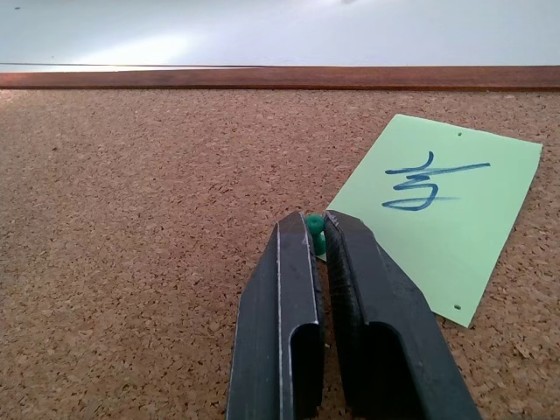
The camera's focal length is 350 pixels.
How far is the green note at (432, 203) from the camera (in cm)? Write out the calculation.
Real size ~ 5.3 cm
Opposite edges: (354, 169), (507, 237)
Size in pixels = sqrt((507 - 354)**2 + (237 - 169)**2) = 167 px
Depth = focal length * real size / size in pixels = 350 * 5.3 / 167 = 11.1 cm
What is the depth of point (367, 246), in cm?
7.9
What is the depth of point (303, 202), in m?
0.123
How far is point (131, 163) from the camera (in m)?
0.155
